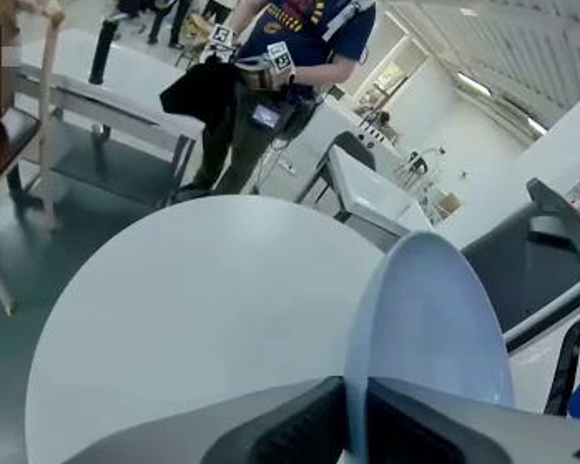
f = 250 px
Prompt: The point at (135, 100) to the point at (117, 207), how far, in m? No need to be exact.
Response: It's about 0.42 m.

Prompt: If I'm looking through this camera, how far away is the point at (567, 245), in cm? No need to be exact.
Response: About 41 cm from the camera.

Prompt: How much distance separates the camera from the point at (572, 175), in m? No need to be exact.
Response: 0.72 m.

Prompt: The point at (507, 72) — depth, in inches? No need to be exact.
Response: Maybe 109 in.

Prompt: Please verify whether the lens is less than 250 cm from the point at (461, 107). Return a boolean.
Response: False

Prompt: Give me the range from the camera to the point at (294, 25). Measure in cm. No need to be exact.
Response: It's 84 cm away.

